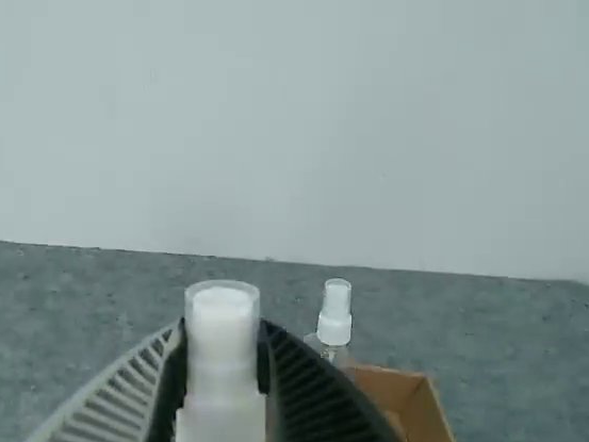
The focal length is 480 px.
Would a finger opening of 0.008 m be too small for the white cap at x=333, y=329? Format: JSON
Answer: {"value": true}
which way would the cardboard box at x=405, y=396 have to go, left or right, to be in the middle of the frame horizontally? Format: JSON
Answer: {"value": "left"}
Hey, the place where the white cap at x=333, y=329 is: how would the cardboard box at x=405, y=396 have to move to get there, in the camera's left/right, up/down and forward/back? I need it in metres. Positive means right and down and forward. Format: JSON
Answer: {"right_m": -0.079, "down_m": -0.073, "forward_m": -0.101}
